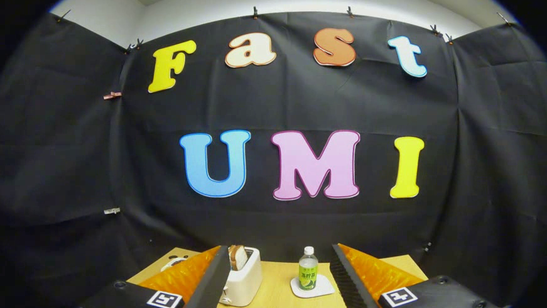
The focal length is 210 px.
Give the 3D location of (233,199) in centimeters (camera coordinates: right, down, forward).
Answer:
(-17.4, 22.2, 85.4)

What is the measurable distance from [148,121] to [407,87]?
4.096ft

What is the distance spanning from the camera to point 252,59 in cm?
84.6

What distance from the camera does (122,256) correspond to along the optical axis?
786 millimetres

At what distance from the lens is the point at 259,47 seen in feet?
2.769

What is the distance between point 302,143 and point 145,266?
1.216 metres

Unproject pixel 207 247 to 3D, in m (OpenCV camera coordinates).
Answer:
(-0.336, 0.525, 0.891)

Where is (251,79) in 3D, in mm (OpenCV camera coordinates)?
(-97, -372, 839)

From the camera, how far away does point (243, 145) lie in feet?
2.746

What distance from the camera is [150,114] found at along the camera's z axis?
901 millimetres

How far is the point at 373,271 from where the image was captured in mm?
91

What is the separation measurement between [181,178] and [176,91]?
48.3 centimetres

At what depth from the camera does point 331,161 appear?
78.9cm

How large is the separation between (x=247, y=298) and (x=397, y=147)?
85.5 cm

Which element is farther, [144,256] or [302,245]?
[144,256]

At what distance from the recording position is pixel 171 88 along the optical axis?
2.911 ft

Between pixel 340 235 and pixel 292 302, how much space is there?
40.7 cm

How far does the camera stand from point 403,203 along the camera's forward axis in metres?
0.752

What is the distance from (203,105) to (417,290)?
0.948 m

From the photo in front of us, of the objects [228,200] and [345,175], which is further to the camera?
[228,200]
